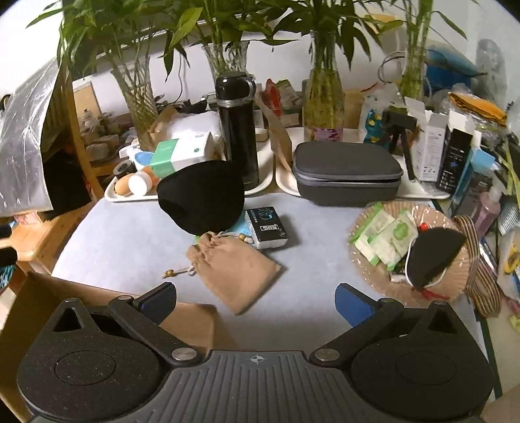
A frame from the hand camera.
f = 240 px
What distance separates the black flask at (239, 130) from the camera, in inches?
16.2
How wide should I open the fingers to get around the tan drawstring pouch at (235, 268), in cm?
9.2
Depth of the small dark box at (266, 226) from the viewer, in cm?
38.0
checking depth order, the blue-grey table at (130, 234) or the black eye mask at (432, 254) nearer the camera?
black eye mask
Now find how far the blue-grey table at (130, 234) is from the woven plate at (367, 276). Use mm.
444
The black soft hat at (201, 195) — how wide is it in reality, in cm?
14.2
